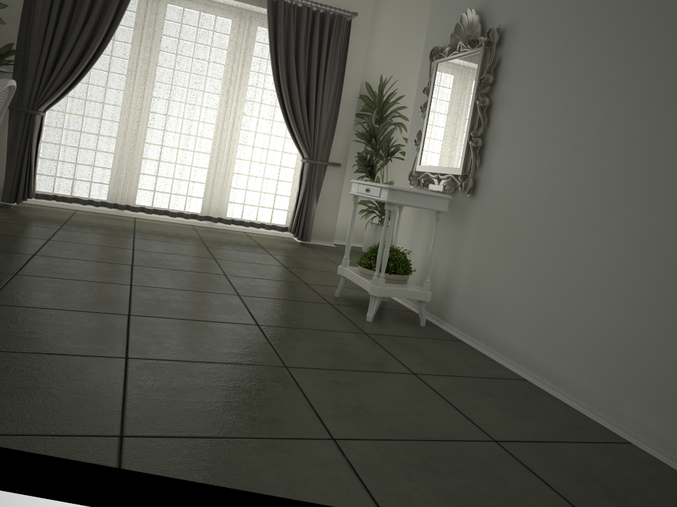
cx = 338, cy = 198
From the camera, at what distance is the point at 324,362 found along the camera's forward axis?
250 cm

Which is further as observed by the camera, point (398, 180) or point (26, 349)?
point (398, 180)

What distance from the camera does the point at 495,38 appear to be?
3.41 meters

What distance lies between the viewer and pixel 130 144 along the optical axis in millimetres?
6002

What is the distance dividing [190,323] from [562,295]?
5.67 ft

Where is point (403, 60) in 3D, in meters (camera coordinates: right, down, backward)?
(0.81, -1.73, -7.30)

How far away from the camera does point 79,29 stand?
18.3 ft

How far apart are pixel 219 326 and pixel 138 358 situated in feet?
2.06

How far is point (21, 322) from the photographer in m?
2.36

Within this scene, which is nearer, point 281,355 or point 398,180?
point 281,355

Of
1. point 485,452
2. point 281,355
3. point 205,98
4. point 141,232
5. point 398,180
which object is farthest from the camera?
point 398,180

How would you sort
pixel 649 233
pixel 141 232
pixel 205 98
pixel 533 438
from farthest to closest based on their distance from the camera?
1. pixel 205 98
2. pixel 141 232
3. pixel 649 233
4. pixel 533 438

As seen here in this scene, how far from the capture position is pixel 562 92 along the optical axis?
288 centimetres

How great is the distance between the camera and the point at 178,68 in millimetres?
6077

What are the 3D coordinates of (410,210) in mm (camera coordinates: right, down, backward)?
(521, 86, -4240)

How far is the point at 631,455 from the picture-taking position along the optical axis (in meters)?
2.05

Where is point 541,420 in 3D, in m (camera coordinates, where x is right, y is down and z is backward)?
(0.78, 0.86, -2.25)

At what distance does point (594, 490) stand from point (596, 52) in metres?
1.87

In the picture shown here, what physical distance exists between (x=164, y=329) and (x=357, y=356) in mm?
874

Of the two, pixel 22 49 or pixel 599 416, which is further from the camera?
pixel 22 49

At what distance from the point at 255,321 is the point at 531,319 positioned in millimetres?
1372

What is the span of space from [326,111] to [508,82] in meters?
3.34

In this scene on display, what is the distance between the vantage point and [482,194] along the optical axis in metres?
3.40
